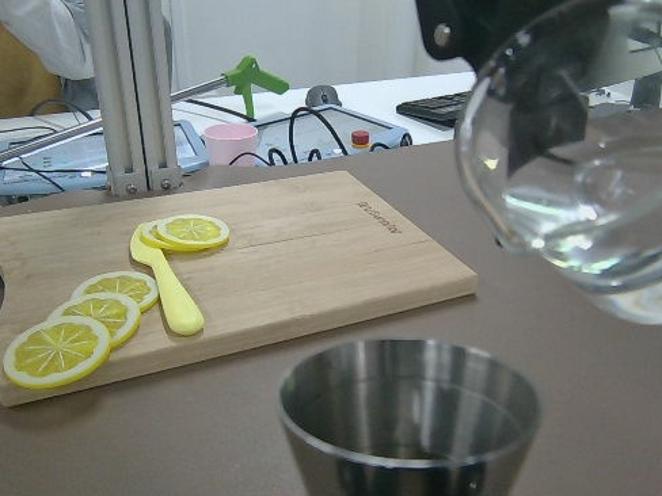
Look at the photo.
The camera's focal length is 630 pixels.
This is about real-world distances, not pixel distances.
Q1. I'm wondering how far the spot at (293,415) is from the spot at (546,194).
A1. 65mm

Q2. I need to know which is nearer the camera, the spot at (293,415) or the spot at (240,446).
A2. the spot at (293,415)

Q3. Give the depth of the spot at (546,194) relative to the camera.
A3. 124mm

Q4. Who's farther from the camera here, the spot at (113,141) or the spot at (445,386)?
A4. the spot at (113,141)

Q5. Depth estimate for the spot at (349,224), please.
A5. 551mm

